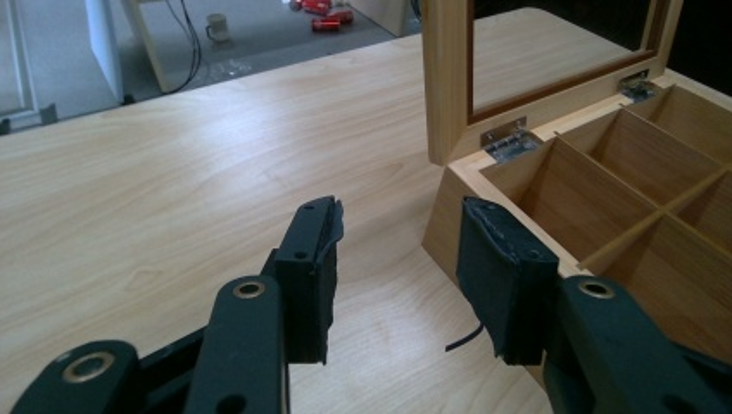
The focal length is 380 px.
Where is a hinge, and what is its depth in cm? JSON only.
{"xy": [510, 140], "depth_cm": 22.1}
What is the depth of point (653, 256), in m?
0.201
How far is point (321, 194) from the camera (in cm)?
28.2
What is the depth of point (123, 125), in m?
0.320
